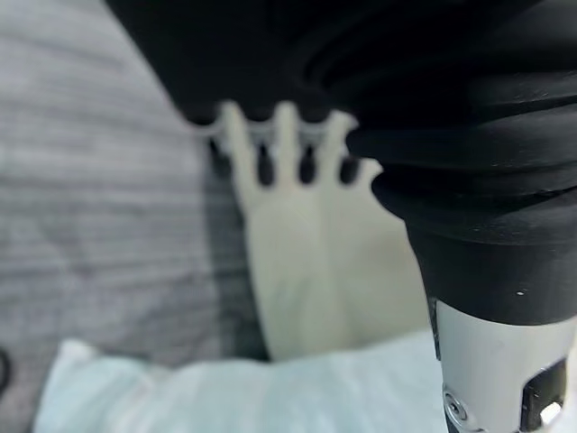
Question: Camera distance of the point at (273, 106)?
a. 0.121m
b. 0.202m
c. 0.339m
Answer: a. 0.121m

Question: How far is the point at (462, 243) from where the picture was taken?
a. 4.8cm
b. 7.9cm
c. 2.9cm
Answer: b. 7.9cm

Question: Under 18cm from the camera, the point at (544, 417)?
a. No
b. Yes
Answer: b. Yes

